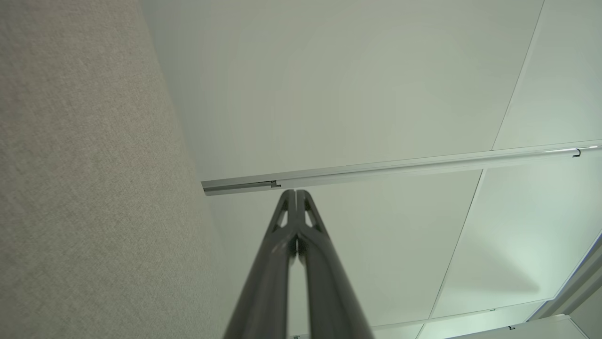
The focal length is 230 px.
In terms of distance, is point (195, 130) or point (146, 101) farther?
point (195, 130)

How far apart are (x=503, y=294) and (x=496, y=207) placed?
2.600 feet

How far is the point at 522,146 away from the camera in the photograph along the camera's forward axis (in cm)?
80.1

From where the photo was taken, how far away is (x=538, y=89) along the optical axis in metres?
0.696

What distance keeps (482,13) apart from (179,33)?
0.762 m

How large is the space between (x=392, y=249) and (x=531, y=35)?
2.790 ft

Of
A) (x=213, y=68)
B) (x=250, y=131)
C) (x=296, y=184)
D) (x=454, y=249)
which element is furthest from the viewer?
(x=454, y=249)

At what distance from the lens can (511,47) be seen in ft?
2.043

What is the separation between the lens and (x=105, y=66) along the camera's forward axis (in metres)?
0.211

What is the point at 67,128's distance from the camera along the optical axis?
163 millimetres

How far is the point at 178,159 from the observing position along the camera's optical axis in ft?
1.133

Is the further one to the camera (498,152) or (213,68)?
(498,152)

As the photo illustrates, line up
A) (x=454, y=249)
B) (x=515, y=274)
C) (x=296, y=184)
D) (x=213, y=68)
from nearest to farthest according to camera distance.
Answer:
(x=213, y=68) → (x=296, y=184) → (x=454, y=249) → (x=515, y=274)

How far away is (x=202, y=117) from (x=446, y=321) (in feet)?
5.812

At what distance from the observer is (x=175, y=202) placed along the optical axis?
30.9 centimetres

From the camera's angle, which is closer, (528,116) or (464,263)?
(528,116)

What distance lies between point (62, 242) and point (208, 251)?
274 millimetres

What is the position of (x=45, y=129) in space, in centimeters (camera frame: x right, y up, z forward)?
(-17.2, 3.1, 14.6)

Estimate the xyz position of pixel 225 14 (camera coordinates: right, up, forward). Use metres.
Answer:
(-0.179, 0.378, 0.529)

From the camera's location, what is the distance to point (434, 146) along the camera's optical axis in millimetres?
772

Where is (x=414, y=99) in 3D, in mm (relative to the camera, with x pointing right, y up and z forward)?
(334, 230, 683)

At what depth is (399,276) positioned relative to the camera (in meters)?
1.107

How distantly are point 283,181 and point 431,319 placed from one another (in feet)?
4.379
